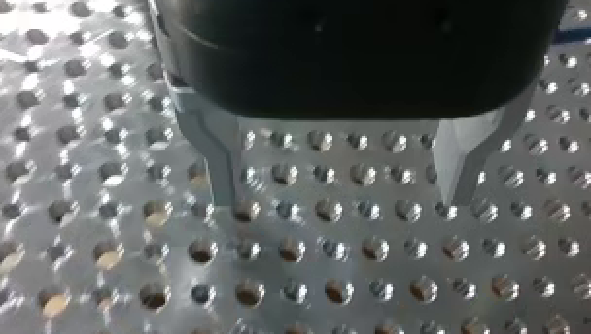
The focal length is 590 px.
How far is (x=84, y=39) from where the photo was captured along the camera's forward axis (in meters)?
0.217

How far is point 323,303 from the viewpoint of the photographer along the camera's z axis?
18.3 centimetres

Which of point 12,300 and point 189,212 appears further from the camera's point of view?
point 189,212

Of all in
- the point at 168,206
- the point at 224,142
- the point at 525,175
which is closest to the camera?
the point at 224,142

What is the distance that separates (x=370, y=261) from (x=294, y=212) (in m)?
0.030

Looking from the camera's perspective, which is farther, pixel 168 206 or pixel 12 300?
pixel 168 206

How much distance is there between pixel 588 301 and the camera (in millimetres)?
198

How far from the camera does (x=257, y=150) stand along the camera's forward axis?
20.7cm

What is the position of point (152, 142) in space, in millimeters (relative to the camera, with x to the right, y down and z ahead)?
(-49, -8, 201)

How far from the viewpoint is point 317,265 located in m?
0.189

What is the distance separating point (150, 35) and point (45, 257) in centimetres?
9.2

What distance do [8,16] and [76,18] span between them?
2.4 centimetres

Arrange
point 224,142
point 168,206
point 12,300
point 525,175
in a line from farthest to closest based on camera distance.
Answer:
point 525,175 > point 168,206 > point 12,300 > point 224,142

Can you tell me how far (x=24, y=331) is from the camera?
16.6cm

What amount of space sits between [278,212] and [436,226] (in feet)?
0.179

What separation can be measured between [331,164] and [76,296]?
93 mm

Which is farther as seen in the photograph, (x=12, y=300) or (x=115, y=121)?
(x=115, y=121)

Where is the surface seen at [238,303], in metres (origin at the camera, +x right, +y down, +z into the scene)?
(-0.017, 0.042, 0.179)

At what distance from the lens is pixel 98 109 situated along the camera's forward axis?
8.03 inches

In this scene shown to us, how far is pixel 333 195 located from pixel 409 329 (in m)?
0.050

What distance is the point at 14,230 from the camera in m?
0.179

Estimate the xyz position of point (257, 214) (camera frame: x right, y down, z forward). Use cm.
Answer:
(-1.3, 1.6, 19.5)

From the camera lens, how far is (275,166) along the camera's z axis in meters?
0.204
